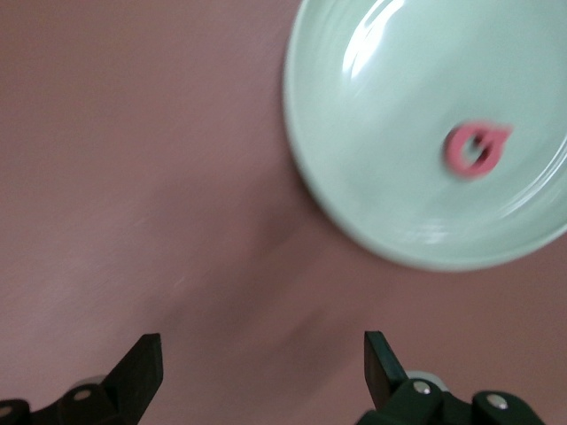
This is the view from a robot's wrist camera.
Prompt: How far off are the gripper fingertips from the green plate at pixel (354, 116) (centimeters)? No need to be exact.
Response: The distance from the fingertips to the green plate at pixel (354, 116) is 13 cm.

Prompt: Determine the left-right offset of the red letter at pixel (477, 149) from the fingertips. Report lengths in centimeters. No need to be exact.
Response: The left/right gap between the gripper fingers and the red letter at pixel (477, 149) measures 13 cm to the right.

Prompt: how far in front of the tool tip is the red letter at pixel (477, 149), along the approach
Report lengths in centimeters. No need to be exact.
Response: Only counting the approach direction, the red letter at pixel (477, 149) is forward of the fingertip plane by 5 cm.

